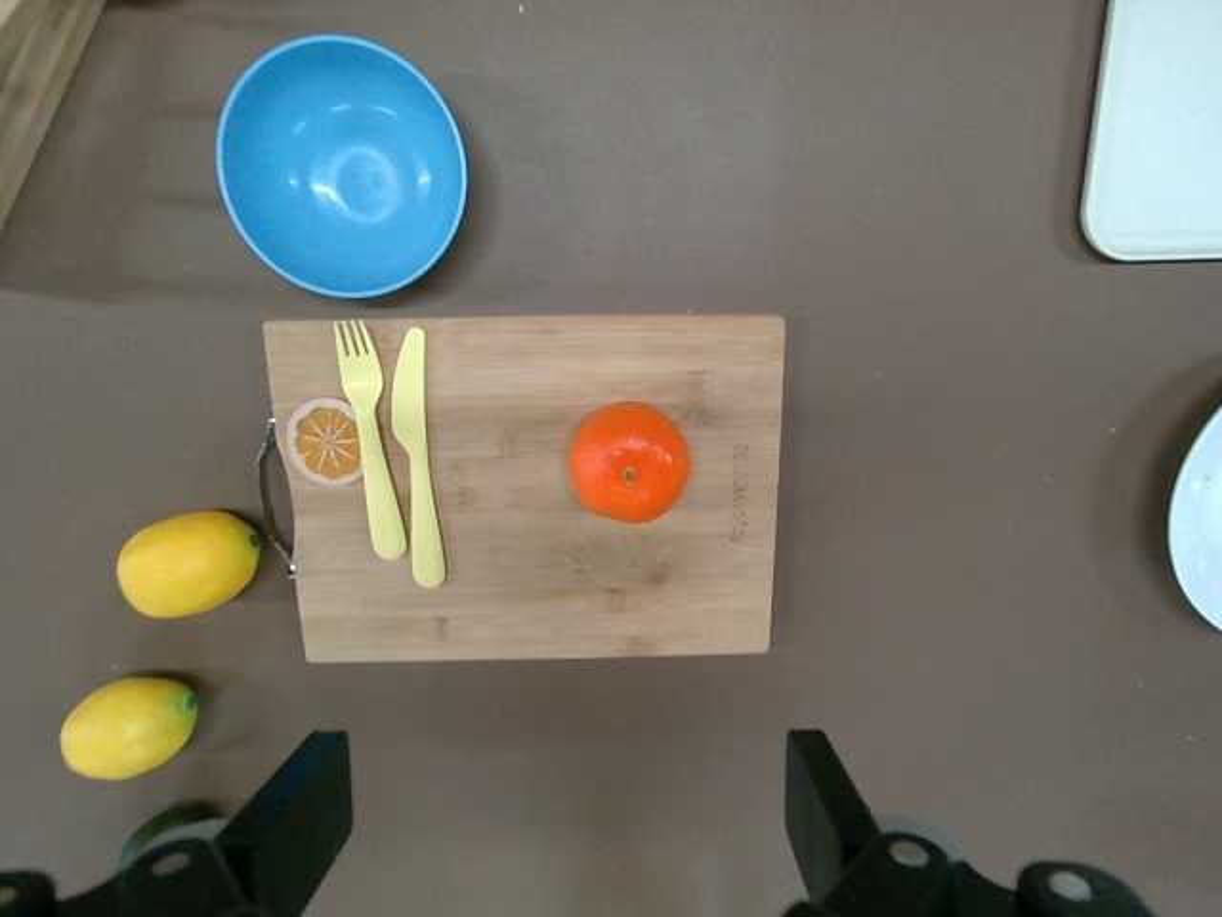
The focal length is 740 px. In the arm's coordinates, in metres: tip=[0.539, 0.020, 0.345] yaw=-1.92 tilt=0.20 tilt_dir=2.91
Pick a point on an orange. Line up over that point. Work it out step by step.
Orange: at (631, 459)
Where the gripper would land: (587, 432)
Error right in the image ≈ 0.026 m
Error up in the image ≈ -0.013 m
Image right, in the arm's axes = (cos(yaw), sin(yaw)) = (cos(-1.92), sin(-1.92)) = (-0.342, -0.940)
Image up, in the arm's axes = (-sin(yaw), cos(yaw)) = (0.940, -0.342)
Move = error right × image right + error up × image up = 0.026 × (-0.342, -0.940) + (-0.013) × (0.940, -0.342) = (-0.021, -0.020) m
Target = tip + move = (0.539, 0.020) + (-0.021, -0.020) = (0.518, 0.000) m
Distance to move = √((-0.021)² + (-0.020)²) = 0.029 m
Lined up before moving (within 0.02 m)? 0.029 ≥ 0.02, so no
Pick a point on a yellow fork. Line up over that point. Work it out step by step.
Yellow fork: at (354, 344)
Where the gripper would land: (587, 432)
Error right in the image ≈ -0.145 m
Error up in the image ≈ 0.050 m
Image right, in the arm's axes = (cos(yaw), sin(yaw)) = (cos(-1.92), sin(-1.92)) = (-0.342, -0.940)
Image up, in the arm's axes = (-sin(yaw), cos(yaw)) = (0.940, -0.342)
Move = error right × image right + error up × image up = -0.145 × (-0.342, -0.940) + 0.050 × (0.940, -0.342) = (0.097, 0.119) m
Target = tip + move = (0.539, 0.020) + (0.097, 0.119) = (0.636, 0.139) m
Distance to move = √(0.097² + 0.119²) = 0.154 m
Lined up before moving (within 0.02 m)? 0.154 ≥ 0.02, so no
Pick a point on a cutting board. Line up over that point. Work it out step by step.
Cutting board: at (554, 581)
Where the gripper would land: (587, 432)
Error right in the image ≈ -0.026 m
Error up in the image ≈ -0.114 m
Image right, in the arm's axes = (cos(yaw), sin(yaw)) = (cos(-1.92), sin(-1.92)) = (-0.342, -0.940)
Image up, in the arm's axes = (-sin(yaw), cos(yaw)) = (0.940, -0.342)
Move = error right × image right + error up × image up = -0.026 × (-0.342, -0.940) + (-0.114) × (0.940, -0.342) = (-0.098, 0.063) m
Target = tip + move = (0.539, 0.020) + (-0.098, 0.063) = (0.441, 0.083) m
Distance to move = √((-0.098)² + 0.063²) = 0.117 m
Lined up before moving (within 0.02 m)? 0.117 ≥ 0.02, so no
